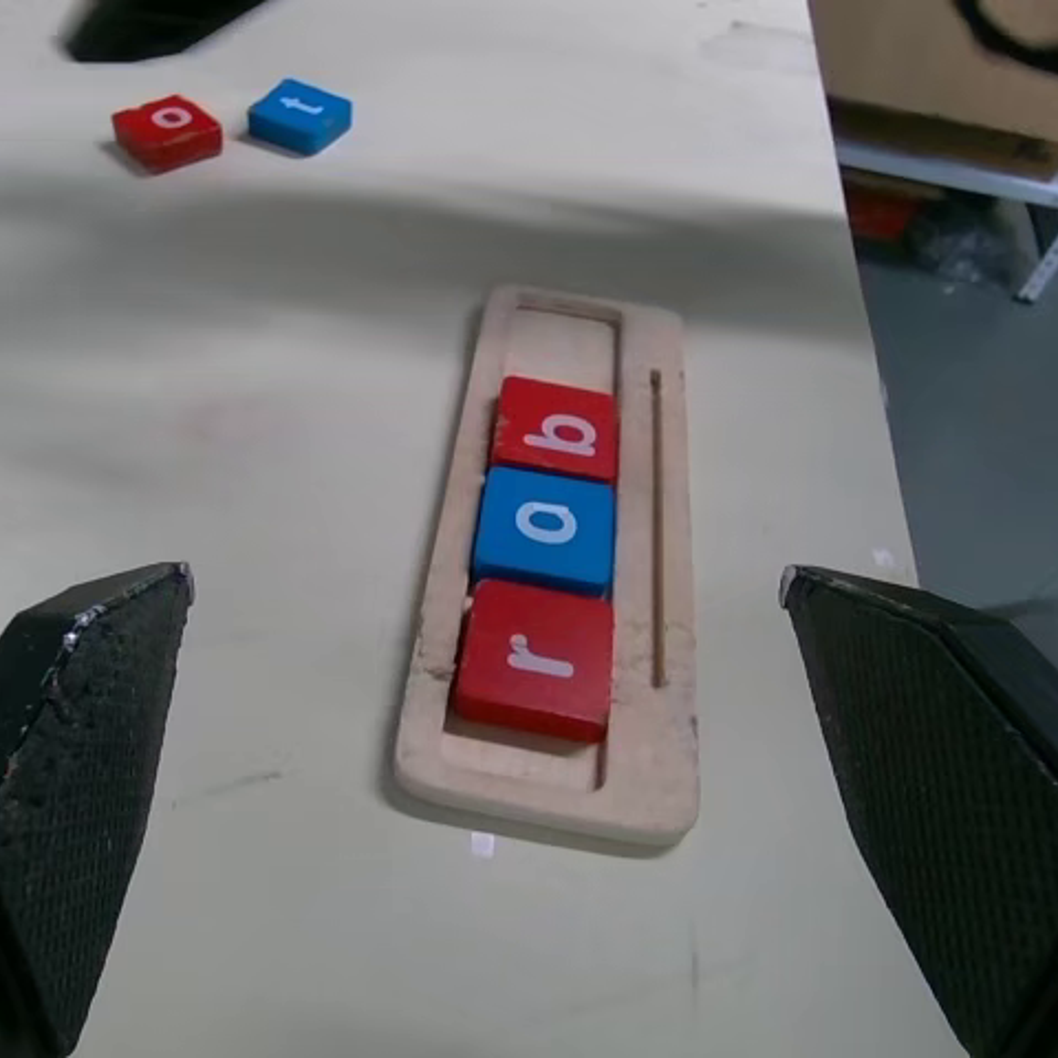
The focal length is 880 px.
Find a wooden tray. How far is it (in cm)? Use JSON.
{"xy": [627, 787], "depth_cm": 17.3}
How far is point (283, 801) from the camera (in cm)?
17.3
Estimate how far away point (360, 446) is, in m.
0.235
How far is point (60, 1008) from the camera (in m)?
0.068
